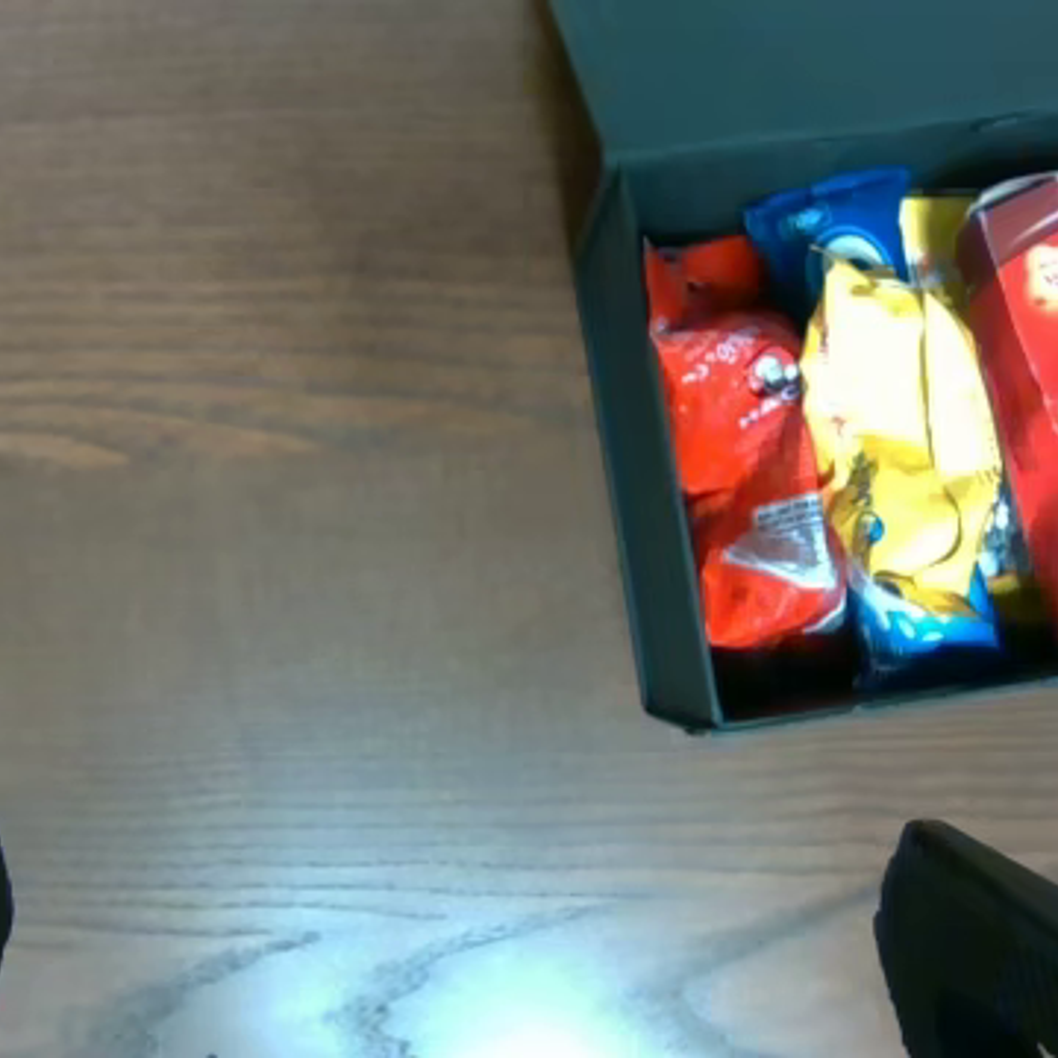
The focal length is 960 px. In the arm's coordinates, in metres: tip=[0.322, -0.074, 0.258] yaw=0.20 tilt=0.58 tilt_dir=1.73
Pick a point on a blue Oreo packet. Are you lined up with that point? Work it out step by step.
Blue Oreo packet: at (818, 221)
Spot straight below the gripper: (413, 706)
Offset right in the image ≈ 0.136 m
Offset up in the image ≈ 0.167 m
Image right, in the arm's axes = (cos(yaw), sin(yaw)) = (cos(0.20), sin(0.20)) = (0.980, 0.199)
Image up, in the arm's axes = (-sin(yaw), cos(yaw)) = (-0.199, 0.980)
Move = offset right * image right + offset up * image up = 0.136 * (0.980, 0.199) + 0.167 * (-0.199, 0.980) = (0.100, 0.191) m
Goal = tip + move = (0.322, -0.074) + (0.100, 0.191) = (0.422, 0.117) m
Length of the move = sqrt(0.100^2 + 0.191^2) = 0.216 m
Lined up (within 0.02 m)? 0.216 >= 0.02, so no
